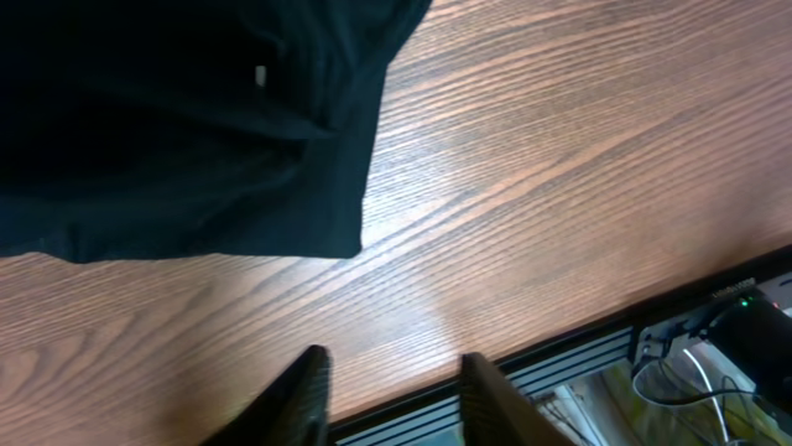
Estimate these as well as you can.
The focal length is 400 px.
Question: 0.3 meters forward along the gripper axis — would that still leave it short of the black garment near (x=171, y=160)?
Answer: nope

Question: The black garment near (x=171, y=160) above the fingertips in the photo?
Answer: yep

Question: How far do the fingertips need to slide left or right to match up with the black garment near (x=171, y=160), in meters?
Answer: 0.114 meters to the left

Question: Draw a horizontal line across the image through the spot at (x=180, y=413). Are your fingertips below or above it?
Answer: above

